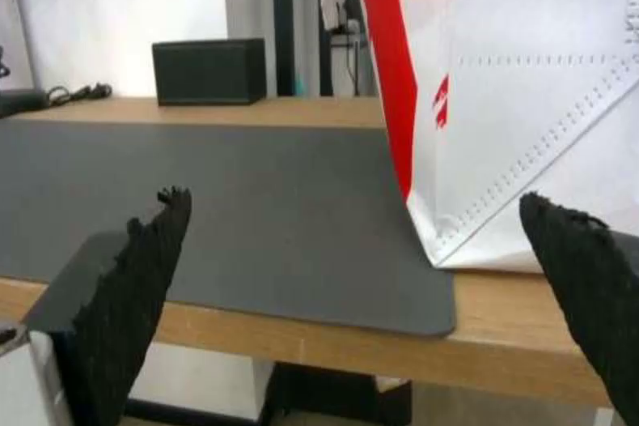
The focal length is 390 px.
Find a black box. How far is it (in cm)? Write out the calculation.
Position in the image: (217, 70)
Edge pixels: (154, 74), (265, 71)
Span in pixels = √((265 - 154)² + (74 - 71)²) = 111 px
Actual span ≈ 22.6 cm
Distance from the camera = focal length × actual span / span in pixels = 390 × 22.6 / 111 = 79.4 cm
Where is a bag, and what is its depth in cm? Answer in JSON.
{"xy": [540, 40], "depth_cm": 21.0}
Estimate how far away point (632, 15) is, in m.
0.197
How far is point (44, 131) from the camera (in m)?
0.658
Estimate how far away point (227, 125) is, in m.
0.639
